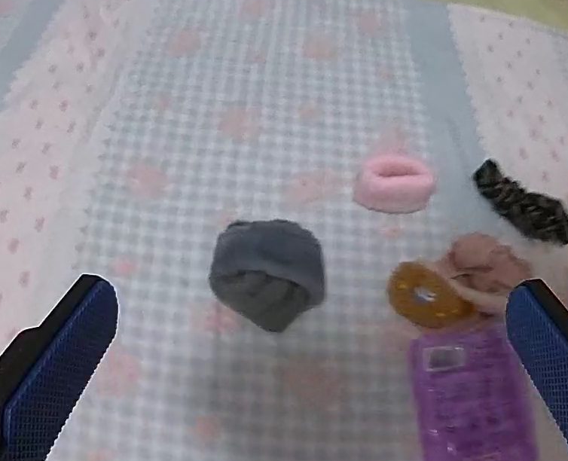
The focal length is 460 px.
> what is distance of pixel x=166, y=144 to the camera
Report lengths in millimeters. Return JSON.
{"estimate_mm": 514}
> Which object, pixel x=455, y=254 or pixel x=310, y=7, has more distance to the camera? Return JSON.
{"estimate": "pixel x=310, y=7"}
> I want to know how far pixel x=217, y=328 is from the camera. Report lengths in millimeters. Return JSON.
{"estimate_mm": 415}
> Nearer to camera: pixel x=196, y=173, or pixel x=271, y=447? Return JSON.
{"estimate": "pixel x=271, y=447"}
